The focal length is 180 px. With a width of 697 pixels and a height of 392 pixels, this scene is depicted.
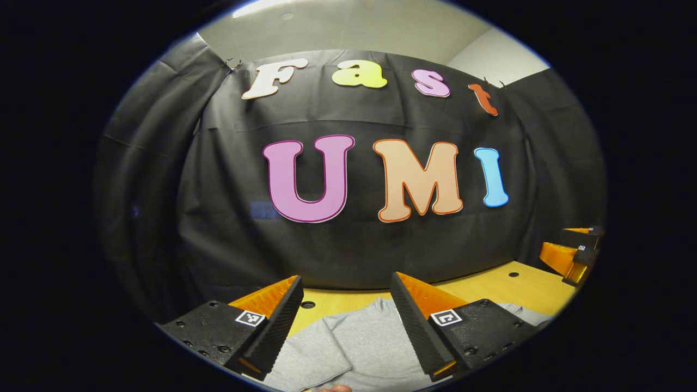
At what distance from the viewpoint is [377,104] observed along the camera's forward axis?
58.8 cm

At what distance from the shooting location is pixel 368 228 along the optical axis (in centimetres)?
57.7

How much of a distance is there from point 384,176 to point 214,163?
2.147ft

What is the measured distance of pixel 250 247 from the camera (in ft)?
1.88

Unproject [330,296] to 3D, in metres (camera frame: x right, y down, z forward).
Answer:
(-0.066, 0.409, 0.545)

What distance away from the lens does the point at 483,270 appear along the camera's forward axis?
1.811ft

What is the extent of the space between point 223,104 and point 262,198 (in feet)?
1.86

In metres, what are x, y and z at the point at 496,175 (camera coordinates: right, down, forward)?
(0.675, -0.120, 0.571)

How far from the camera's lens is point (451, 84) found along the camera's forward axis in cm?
60.8

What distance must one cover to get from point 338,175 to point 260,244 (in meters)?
0.41

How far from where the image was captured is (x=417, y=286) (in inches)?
4.26

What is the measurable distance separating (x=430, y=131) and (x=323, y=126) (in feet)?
1.36

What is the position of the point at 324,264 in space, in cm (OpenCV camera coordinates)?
(-8.4, 26.9, 58.2)

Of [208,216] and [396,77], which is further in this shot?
[396,77]

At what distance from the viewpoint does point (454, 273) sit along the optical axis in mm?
544

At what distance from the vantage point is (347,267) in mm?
580

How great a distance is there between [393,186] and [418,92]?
0.52m

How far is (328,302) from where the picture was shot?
50.5cm

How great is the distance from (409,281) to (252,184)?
615 mm
